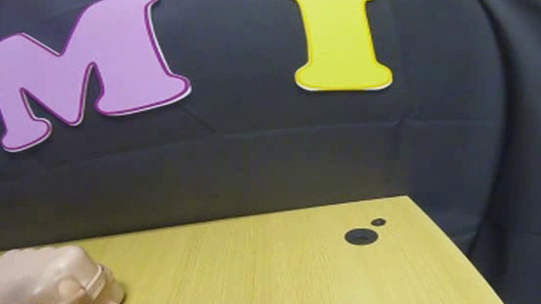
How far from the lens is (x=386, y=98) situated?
47.0cm

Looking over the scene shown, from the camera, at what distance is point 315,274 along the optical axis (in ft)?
1.20

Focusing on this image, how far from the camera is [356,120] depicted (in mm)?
487

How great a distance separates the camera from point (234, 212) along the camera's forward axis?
555 mm

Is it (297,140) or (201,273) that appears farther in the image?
(297,140)

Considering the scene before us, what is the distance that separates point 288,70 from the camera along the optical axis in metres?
0.44

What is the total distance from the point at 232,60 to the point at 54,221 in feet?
1.73

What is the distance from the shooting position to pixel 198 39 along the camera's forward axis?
0.40 meters

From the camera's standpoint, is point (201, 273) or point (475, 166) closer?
point (201, 273)

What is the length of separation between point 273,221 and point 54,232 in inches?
20.06

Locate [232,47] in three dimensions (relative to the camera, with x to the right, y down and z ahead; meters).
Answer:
(-0.052, -0.189, 0.416)

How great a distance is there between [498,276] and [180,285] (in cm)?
73.5

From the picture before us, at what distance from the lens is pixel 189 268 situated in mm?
421

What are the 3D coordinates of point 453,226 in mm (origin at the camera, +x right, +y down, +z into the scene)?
(446, 159, 600)

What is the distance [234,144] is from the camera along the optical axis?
0.49m

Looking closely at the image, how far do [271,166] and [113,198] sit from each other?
30.8cm

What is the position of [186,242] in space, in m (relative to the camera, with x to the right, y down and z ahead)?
(-0.153, 0.180, 0.498)

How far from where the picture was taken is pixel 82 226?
53.4 centimetres

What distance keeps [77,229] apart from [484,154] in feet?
3.00

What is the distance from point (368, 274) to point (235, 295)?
0.18m

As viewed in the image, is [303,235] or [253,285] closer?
[253,285]
